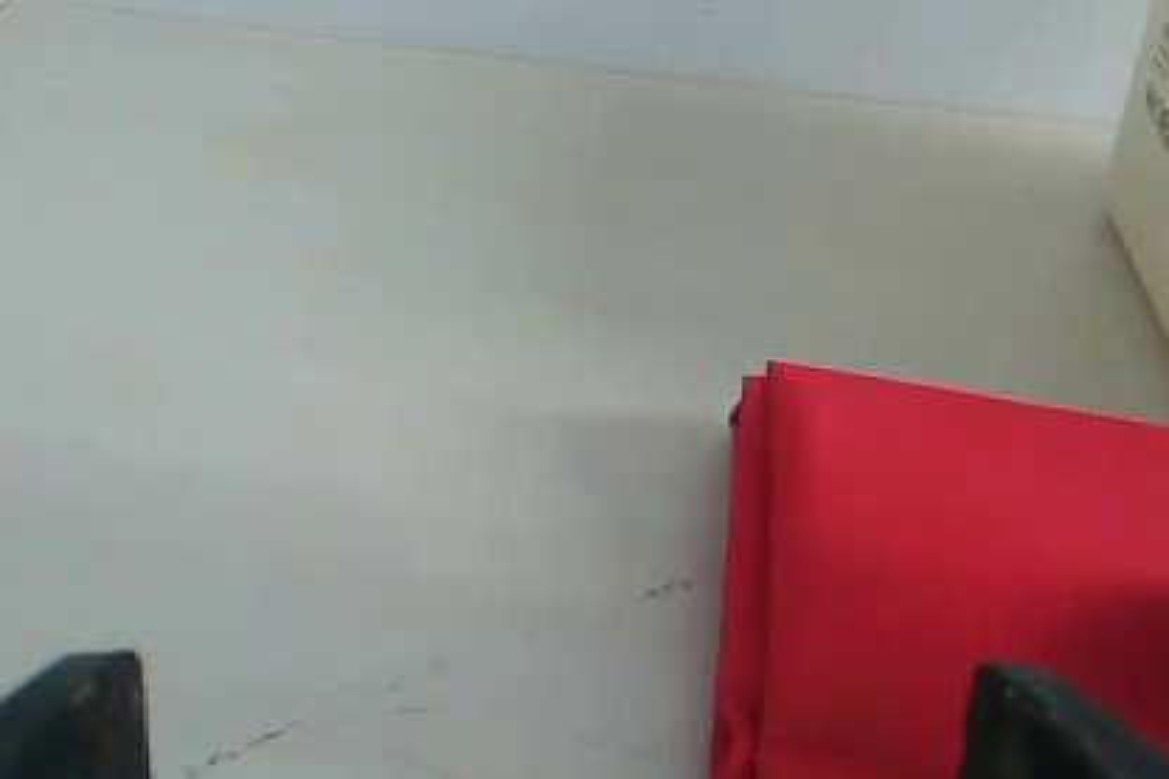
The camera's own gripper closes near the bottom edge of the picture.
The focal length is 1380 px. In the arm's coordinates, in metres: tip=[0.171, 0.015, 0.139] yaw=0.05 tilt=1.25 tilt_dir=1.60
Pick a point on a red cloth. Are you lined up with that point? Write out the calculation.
Red cloth: at (920, 532)
Spot straight below the gripper: below the image
Error right in the image ≈ 0.101 m
Error up in the image ≈ 0.184 m
Image right, in the arm's axes = (cos(yaw), sin(yaw)) = (cos(0.05), sin(0.05)) = (0.999, 0.050)
Image up, in the arm's axes = (-sin(yaw), cos(yaw)) = (-0.050, 0.999)
Move = error right × image right + error up × image up = 0.101 × (0.999, 0.050) + 0.184 × (-0.050, 0.999) = (0.092, 0.189) m
Goal = tip + move = (0.171, 0.015) + (0.092, 0.189) = (0.263, 0.204) m
Length of the move = √(0.092² + 0.189²) = 0.210 m
Lined up (within 0.02 m)? 0.210 ≥ 0.02, so no
